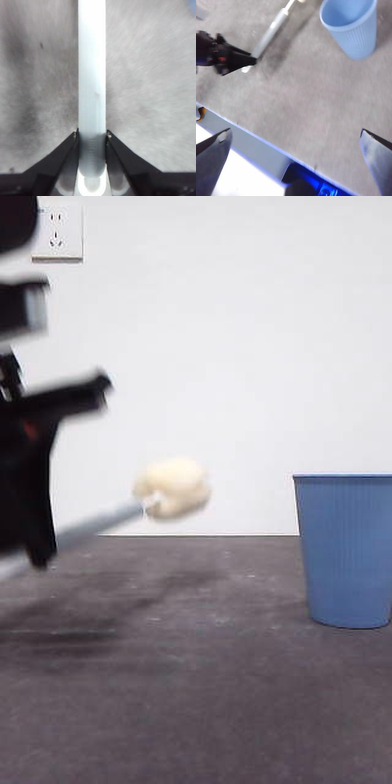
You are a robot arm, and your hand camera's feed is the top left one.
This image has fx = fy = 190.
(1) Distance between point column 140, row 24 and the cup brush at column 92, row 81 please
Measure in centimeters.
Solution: My estimate is 13 cm.
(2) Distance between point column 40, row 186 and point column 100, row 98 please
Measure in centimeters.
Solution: My estimate is 7 cm.
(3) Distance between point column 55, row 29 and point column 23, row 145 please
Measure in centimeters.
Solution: My estimate is 12 cm.
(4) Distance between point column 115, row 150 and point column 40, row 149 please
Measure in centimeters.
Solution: My estimate is 10 cm.
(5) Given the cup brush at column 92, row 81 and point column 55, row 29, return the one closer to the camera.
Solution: The cup brush at column 92, row 81 is closest.
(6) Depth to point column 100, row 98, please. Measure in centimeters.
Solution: About 12 cm.
